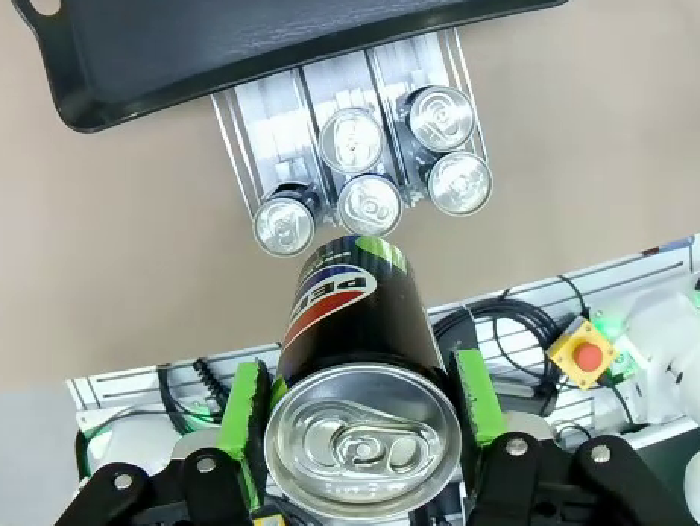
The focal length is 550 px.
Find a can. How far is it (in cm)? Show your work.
Position in the image: (371, 202)
Endpoints: (339, 205), (401, 205)
Size in pixels = 401 - 339 = 62 px
True size ~ 5.0 cm
Depth = focal length * true size / size in pixels = 550 * 5.0 / 62 = 44.4 cm
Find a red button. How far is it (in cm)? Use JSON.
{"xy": [586, 358], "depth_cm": 64.7}
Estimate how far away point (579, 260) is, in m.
0.575
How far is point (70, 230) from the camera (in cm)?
61.3
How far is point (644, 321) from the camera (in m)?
0.690
